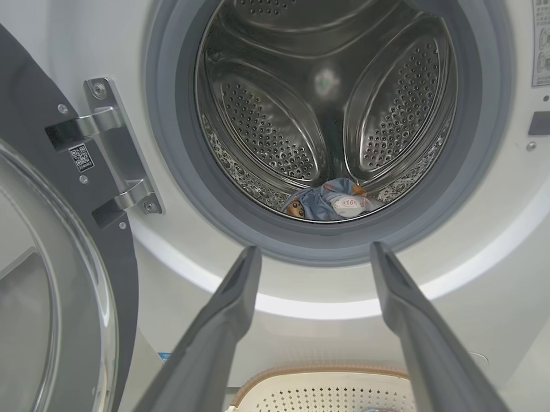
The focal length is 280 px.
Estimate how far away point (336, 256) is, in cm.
33.8
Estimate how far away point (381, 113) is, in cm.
58.3
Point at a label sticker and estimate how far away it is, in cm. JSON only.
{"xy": [547, 58], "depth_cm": 22.3}
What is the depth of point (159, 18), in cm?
21.4
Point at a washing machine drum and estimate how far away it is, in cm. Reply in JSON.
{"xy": [311, 92], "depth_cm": 56.3}
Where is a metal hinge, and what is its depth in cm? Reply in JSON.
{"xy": [105, 126], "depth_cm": 24.1}
